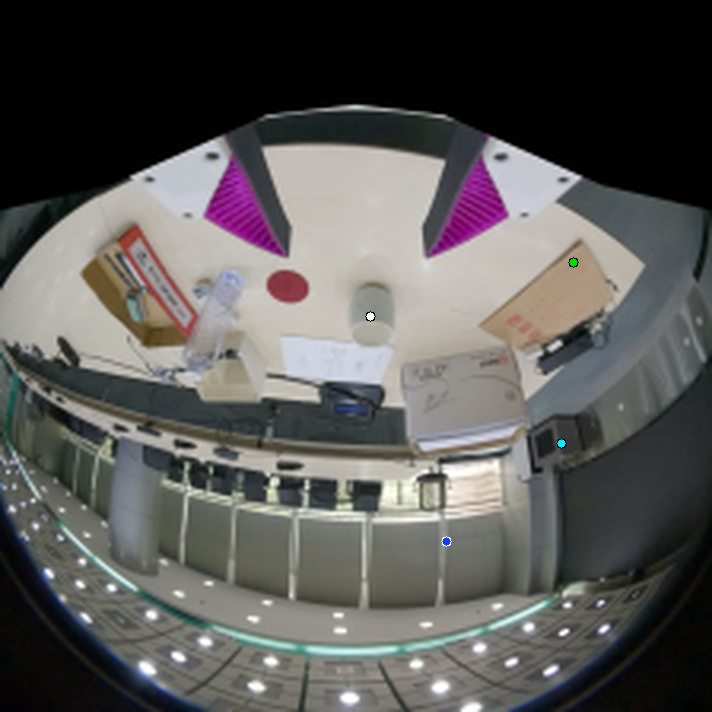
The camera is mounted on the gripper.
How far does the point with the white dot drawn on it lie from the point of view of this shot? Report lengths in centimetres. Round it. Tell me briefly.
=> Estimated at 49 centimeters.
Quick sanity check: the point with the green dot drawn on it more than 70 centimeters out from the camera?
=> no
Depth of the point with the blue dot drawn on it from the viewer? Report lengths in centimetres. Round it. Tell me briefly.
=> Maybe 396 centimeters.
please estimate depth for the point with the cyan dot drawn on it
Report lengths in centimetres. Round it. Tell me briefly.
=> Depth: 286 centimeters.
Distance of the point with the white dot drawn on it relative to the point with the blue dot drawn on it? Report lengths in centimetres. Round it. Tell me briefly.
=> They're about 511 centimeters apart.
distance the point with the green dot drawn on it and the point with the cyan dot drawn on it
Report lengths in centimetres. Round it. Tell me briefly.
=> approx 367 centimeters
